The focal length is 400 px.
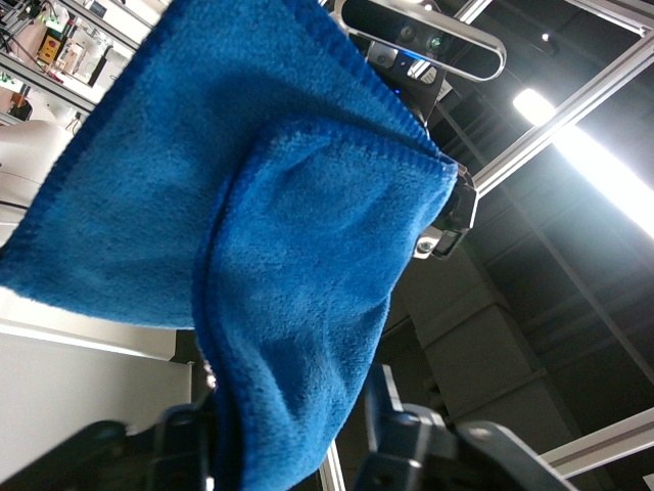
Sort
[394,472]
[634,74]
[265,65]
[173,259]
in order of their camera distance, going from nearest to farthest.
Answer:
[394,472]
[265,65]
[173,259]
[634,74]

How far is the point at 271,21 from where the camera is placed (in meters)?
0.109

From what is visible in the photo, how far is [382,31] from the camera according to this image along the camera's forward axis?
10.48 inches

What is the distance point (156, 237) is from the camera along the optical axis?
0.130 meters

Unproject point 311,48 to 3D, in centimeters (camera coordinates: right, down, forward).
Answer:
(-0.6, -5.9, 11.5)

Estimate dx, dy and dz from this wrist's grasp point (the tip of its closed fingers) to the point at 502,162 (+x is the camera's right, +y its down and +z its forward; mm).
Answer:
(425, -274, 786)

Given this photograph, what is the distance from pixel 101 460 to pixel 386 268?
11.0cm

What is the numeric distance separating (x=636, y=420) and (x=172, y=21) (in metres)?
0.764

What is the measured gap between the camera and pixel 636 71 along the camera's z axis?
811mm

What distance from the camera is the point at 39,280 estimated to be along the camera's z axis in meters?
0.122

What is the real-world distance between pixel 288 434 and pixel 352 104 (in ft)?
0.341

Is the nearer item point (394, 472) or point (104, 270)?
point (394, 472)

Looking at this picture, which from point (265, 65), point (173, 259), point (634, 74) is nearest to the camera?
point (265, 65)

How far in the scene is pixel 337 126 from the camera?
0.124m

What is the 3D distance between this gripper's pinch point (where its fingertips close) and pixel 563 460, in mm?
677

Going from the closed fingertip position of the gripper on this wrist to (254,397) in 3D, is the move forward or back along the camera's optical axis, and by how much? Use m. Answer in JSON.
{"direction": "back", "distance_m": 0.051}

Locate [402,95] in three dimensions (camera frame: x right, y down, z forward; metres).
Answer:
(0.055, -0.118, 0.302)

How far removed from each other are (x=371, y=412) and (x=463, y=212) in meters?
0.149

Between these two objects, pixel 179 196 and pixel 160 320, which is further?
pixel 160 320

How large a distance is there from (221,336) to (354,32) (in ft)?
0.770

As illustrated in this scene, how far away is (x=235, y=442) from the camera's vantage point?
11.1cm

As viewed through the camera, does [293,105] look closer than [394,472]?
No

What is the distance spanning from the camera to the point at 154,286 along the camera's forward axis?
139 mm

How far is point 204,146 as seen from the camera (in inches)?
4.71

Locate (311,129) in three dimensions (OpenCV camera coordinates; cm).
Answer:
(-0.6, -3.6, 11.9)

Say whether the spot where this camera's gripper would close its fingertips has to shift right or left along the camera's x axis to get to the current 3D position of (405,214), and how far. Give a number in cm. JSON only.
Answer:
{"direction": "right", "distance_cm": 3.9}

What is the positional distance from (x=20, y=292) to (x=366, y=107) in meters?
0.123
